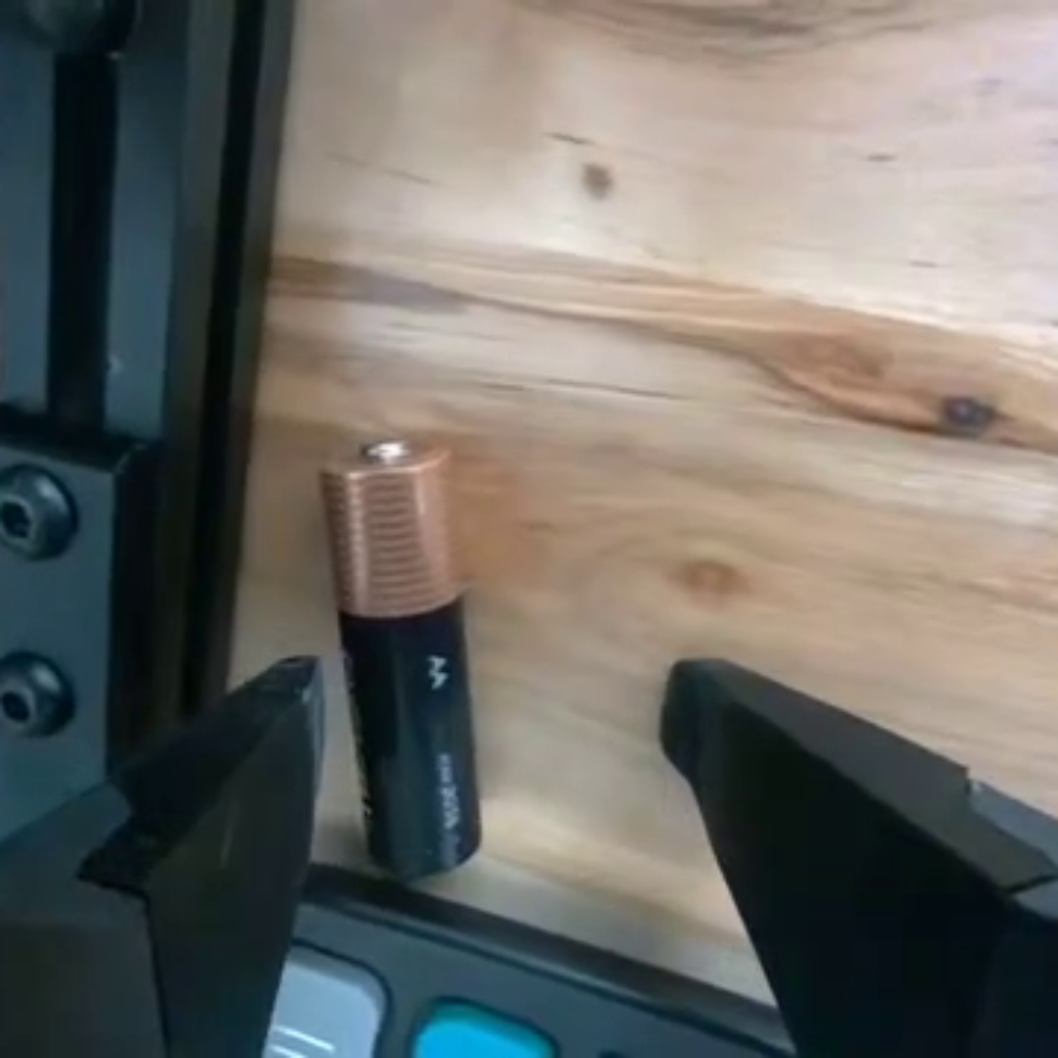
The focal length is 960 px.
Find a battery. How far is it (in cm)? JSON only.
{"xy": [401, 648], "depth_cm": 10.0}
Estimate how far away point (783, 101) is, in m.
0.082
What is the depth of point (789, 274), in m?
0.086
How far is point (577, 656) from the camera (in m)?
0.103
